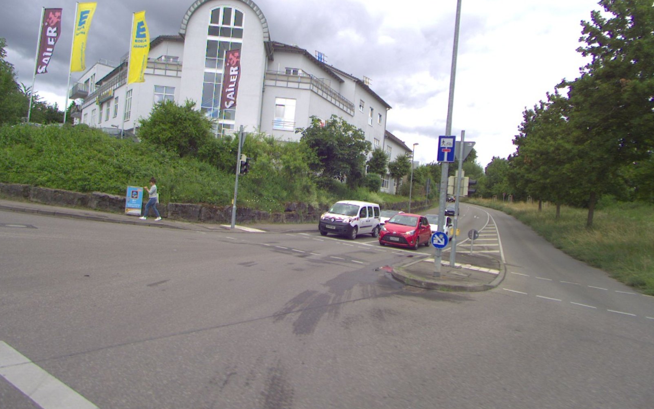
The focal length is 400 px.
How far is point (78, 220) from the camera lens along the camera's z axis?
12.9m

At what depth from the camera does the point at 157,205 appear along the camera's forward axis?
50.9ft

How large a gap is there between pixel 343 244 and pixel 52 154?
1316cm

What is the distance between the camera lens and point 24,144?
17453 mm

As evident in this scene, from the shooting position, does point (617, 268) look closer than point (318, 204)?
Yes

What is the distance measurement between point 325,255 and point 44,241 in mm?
7518

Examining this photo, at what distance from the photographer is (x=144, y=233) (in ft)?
39.5

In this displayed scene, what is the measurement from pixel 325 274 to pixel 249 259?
6.64 ft

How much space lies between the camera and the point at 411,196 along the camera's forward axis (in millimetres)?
46095

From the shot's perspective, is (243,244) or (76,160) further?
(76,160)

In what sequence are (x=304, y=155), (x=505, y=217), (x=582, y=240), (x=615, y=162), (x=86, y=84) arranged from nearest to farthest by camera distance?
(x=615, y=162) < (x=582, y=240) < (x=304, y=155) < (x=505, y=217) < (x=86, y=84)

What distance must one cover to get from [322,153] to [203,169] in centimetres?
1174

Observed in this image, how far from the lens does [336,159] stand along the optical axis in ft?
98.8

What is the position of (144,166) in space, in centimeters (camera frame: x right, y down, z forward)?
(-853, -173, 1840)

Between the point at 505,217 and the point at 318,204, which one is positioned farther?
the point at 505,217

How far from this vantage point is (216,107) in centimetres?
3490

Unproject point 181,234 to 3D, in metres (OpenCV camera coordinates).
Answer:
(-4.84, 0.96, 13.15)

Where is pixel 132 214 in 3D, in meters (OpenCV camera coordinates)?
(-7.84, 0.39, 15.86)

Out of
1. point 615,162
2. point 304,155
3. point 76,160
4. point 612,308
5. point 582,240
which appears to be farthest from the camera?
point 304,155

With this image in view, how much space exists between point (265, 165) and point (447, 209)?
37120 mm

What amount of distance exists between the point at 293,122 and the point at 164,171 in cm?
2004

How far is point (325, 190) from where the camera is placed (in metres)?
29.8

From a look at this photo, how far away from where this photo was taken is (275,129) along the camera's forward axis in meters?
37.4
